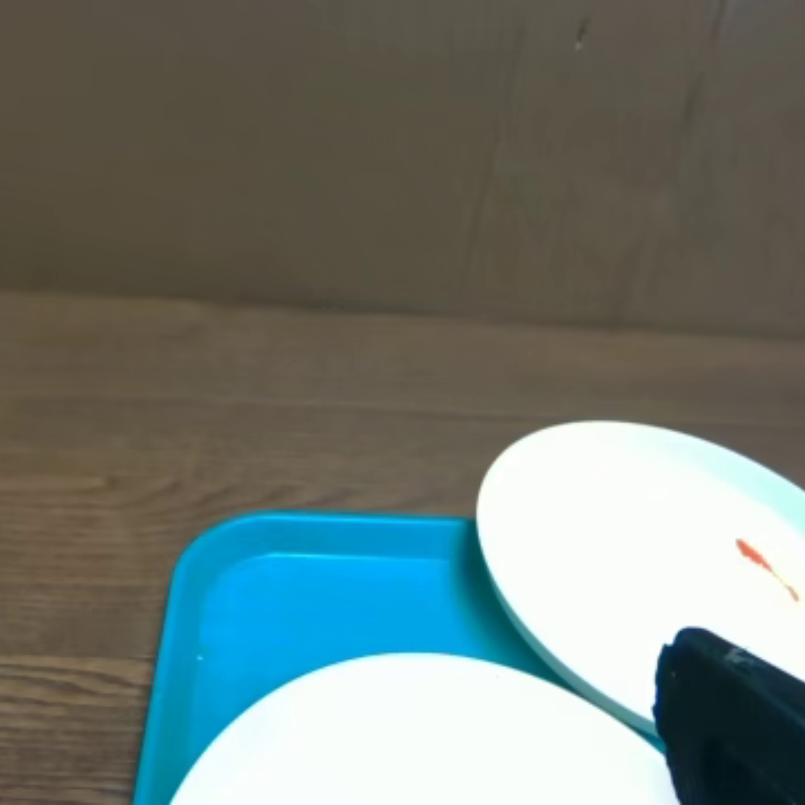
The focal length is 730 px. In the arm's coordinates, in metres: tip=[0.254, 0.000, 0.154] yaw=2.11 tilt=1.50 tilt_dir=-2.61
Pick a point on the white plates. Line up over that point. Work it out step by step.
White plates: at (419, 739)
Spot straight below the gripper: below the image
Gap right in the image ~ 0.054 m
Gap up in the image ~ 0.100 m
Image right, in the arm's axes = (cos(yaw), sin(yaw)) = (cos(2.11), sin(2.11)) = (-0.513, 0.858)
Image up, in the arm's axes = (-sin(yaw), cos(yaw)) = (-0.858, -0.513)
Move = gap right * image right + gap up * image up = 0.054 * (-0.513, 0.858) + 0.100 * (-0.858, -0.513) = (-0.114, -0.005) m
Goal = tip + move = (0.254, 0.000) + (-0.114, -0.005) = (0.140, -0.005) m
Distance to move = sqrt((-0.114)**2 + (-0.005)**2) = 0.114 m
Lined up to begin with (within 0.02 m)? 0.114 >= 0.02, so no
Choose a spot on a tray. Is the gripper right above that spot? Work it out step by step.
Tray: at (260, 604)
Spot straight below the gripper: below the image
Gap right in the image ~ -0.007 m
Gap up in the image ~ 0.166 m
Image right, in the arm's axes = (cos(yaw), sin(yaw)) = (cos(2.11), sin(2.11)) = (-0.513, 0.858)
Image up, in the arm's axes = (-sin(yaw), cos(yaw)) = (-0.858, -0.513)
Move = gap right * image right + gap up * image up = -0.007 * (-0.513, 0.858) + 0.166 * (-0.858, -0.513) = (-0.139, -0.091) m
Goal = tip + move = (0.254, 0.000) + (-0.139, -0.091) = (0.115, -0.091) m
Distance to move = sqrt((-0.139)**2 + (-0.091)**2) = 0.166 m
Lined up (within 0.02 m)? 0.166 >= 0.02, so no
